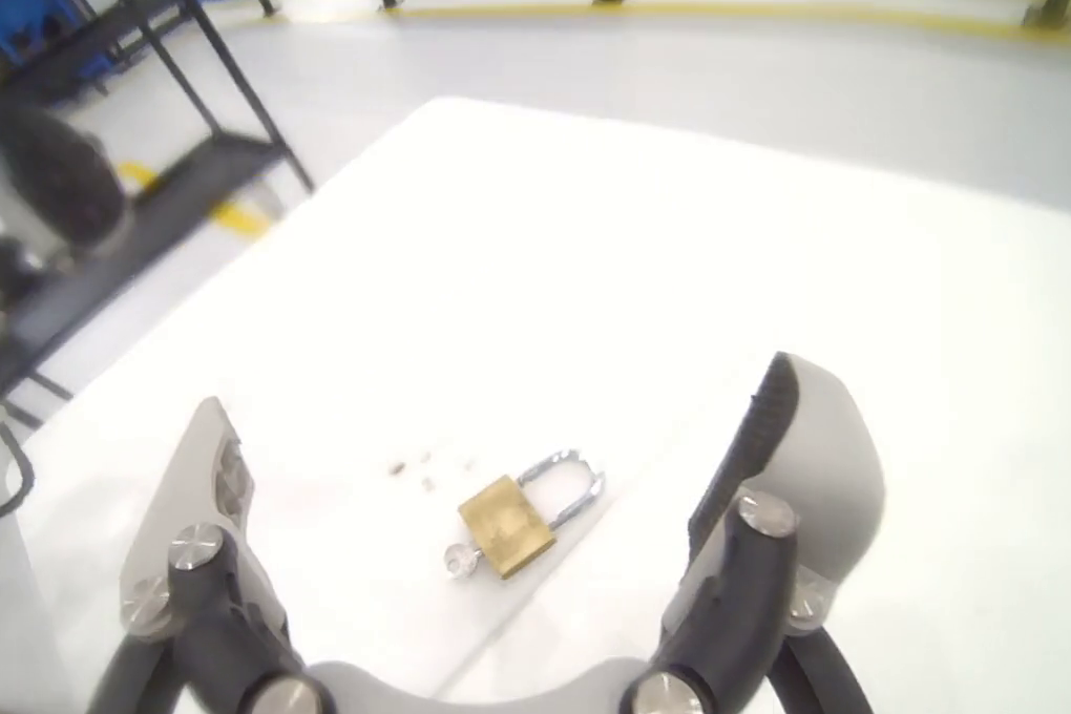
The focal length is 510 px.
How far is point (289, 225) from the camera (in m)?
0.523
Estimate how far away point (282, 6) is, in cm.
331.4
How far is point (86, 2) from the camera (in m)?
3.043
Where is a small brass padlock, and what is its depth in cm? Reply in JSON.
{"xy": [510, 534], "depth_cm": 26.0}
